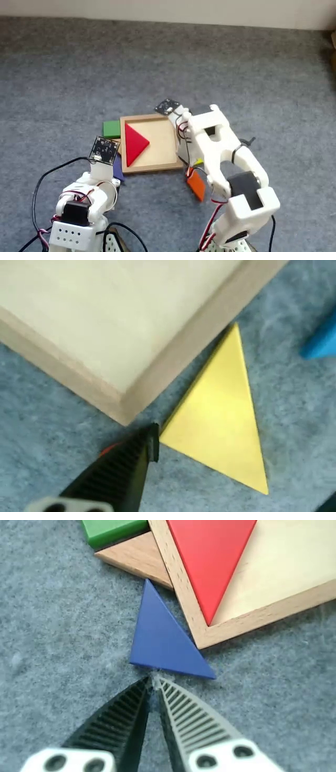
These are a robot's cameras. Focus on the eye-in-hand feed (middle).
Question: Estimate the distance from the camera to the flat yellow triangle at (220, 418).
Answer: about 115 mm

Question: Could you estimate how far the spot at (128, 343) is from the camera?
Answer: about 102 mm

Question: Taking 240 mm as the threshold, is the spot at (86, 397) beyond it from the camera?
Answer: nope

